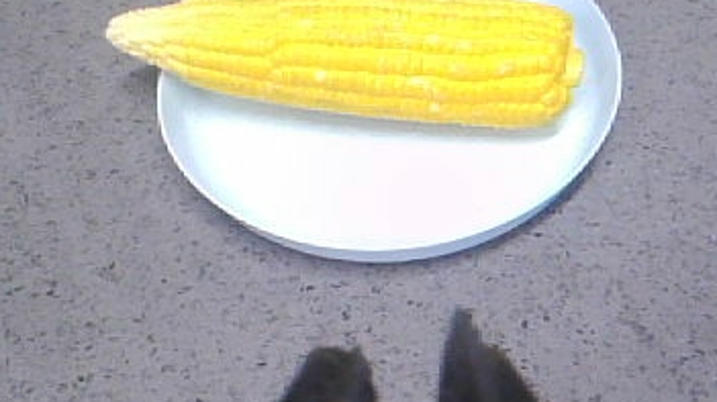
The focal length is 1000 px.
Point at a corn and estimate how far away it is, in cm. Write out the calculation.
Pixel: (358, 52)
Edge pixels: (108, 37), (581, 68)
Size in the image = √((581 − 108)² + (68 − 37)²) = 474 px
Actual size ≈ 18.3 cm
Distance = focal length × actual size ÷ size in the image = 1000 × 18.3 ÷ 474 = 38.6 cm
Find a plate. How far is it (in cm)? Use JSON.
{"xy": [331, 184], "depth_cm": 38.0}
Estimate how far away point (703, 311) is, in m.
0.339
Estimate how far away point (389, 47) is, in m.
0.366
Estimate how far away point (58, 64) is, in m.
0.442
